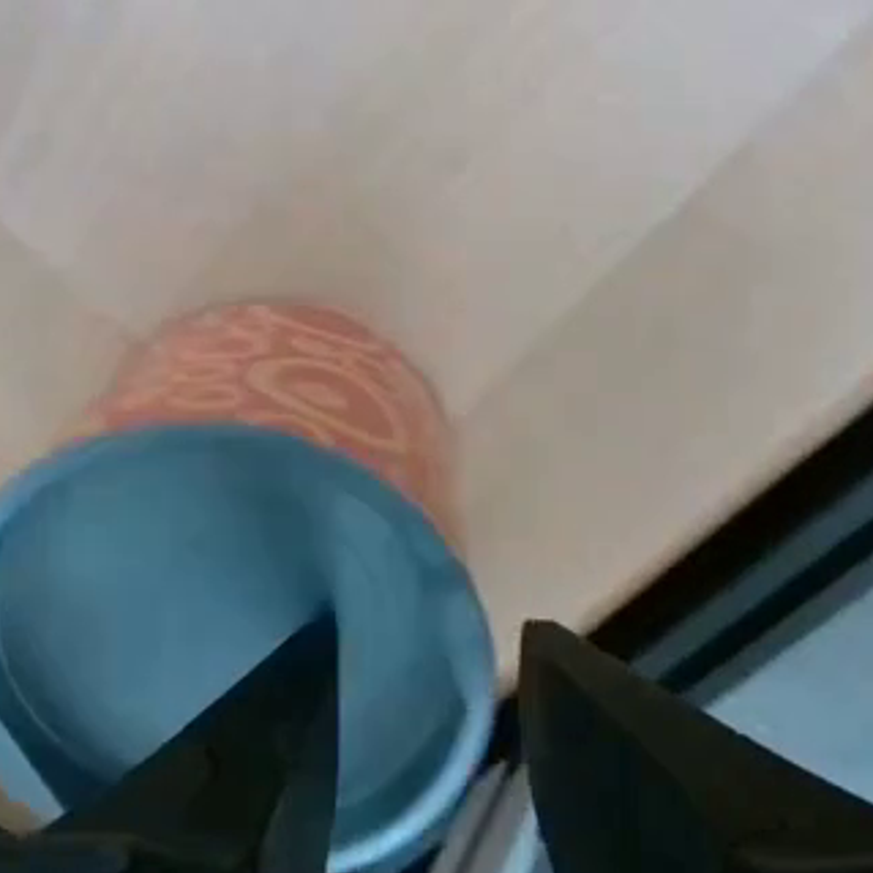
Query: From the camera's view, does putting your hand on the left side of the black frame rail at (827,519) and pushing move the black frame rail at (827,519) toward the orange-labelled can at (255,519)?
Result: No.
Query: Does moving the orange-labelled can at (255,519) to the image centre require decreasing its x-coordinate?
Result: No.
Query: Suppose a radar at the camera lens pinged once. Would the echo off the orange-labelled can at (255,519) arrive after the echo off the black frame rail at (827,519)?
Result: No.
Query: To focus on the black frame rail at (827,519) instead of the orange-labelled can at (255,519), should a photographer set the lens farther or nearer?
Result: Farther.
